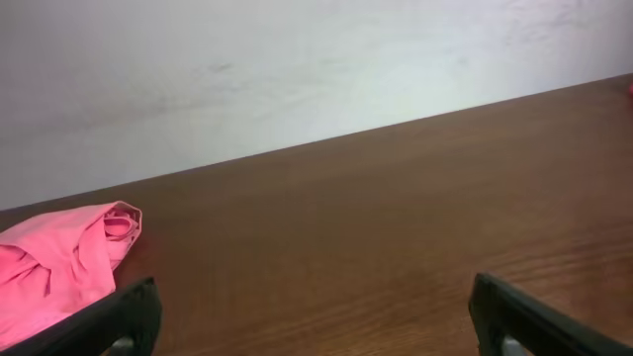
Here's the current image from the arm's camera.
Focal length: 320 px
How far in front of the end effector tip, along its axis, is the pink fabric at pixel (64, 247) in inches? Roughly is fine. Ignoring sideways offset, the pink fabric is ahead of the fingertips along the gripper's pointing direction by 8 in.
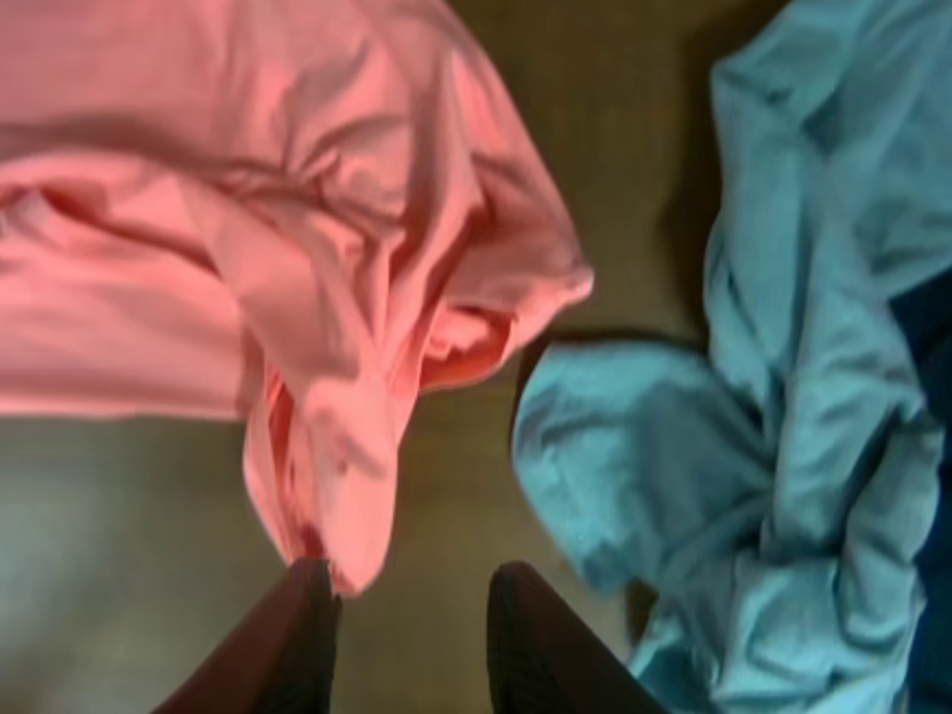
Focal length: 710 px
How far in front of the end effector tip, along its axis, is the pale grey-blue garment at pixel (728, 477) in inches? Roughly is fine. Ignoring sideways offset, the pale grey-blue garment is ahead of the fingertips along the gripper's pointing direction by 8 in.
